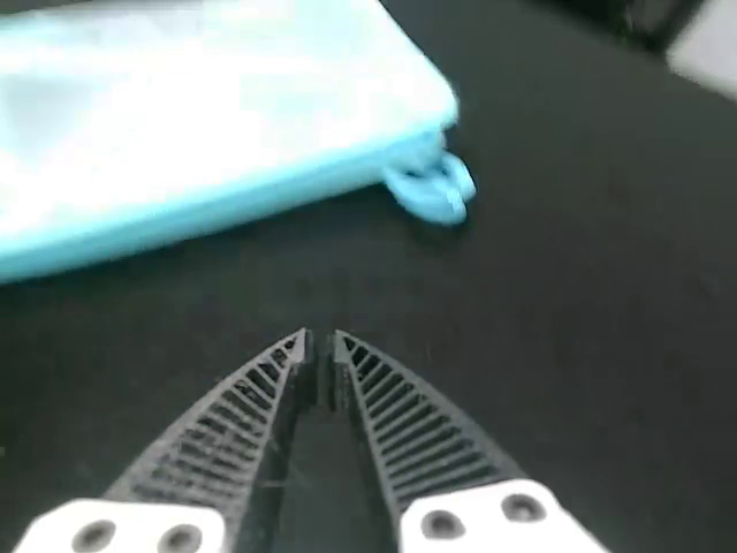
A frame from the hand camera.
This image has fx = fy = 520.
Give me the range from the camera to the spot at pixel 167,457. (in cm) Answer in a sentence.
Measured from the camera, the spot at pixel 167,457 is 9.1 cm away.
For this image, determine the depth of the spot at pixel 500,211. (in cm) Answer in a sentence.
In this image, the depth of the spot at pixel 500,211 is roughly 24.2 cm.
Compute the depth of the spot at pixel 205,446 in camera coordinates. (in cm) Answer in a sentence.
The distance between the lens and the spot at pixel 205,446 is 9.5 cm.
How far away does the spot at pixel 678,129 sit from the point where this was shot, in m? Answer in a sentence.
The z-distance from the camera to the spot at pixel 678,129 is 0.291 m.
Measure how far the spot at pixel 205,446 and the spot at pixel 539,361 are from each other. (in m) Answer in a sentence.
Taking depth into account, the spot at pixel 205,446 and the spot at pixel 539,361 are 0.148 m apart.
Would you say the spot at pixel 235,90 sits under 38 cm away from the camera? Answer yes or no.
Yes
